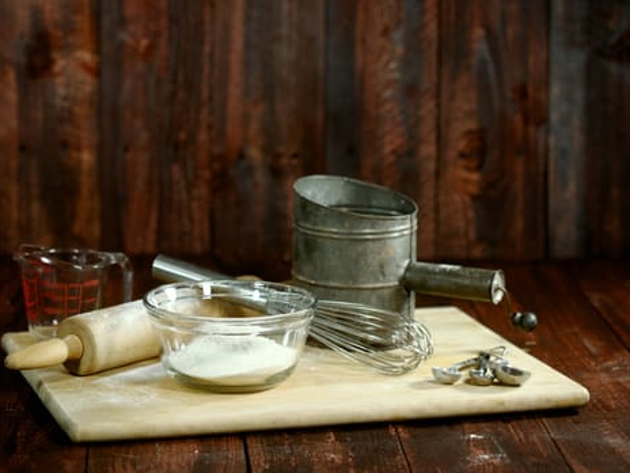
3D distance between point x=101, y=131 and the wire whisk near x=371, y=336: 84 centimeters
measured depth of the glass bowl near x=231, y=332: 170 centimeters
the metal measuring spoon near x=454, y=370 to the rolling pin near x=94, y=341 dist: 35 centimeters
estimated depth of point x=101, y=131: 254 centimeters
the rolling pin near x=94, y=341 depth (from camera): 175 centimeters
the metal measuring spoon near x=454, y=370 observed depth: 177 centimeters
